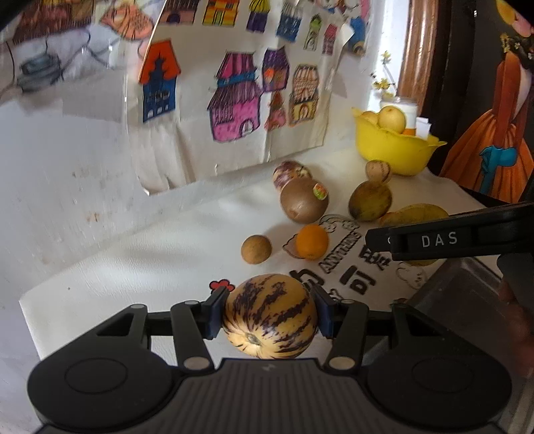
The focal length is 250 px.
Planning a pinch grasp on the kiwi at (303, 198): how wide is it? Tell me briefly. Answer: Approximately 5.4 cm.
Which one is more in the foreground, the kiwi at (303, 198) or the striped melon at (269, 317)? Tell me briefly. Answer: It looks like the striped melon is nearer.
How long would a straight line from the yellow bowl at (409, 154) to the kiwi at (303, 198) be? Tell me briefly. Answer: approx 28.8 cm
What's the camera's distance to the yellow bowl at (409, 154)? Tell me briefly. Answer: The depth is 40.3 cm.
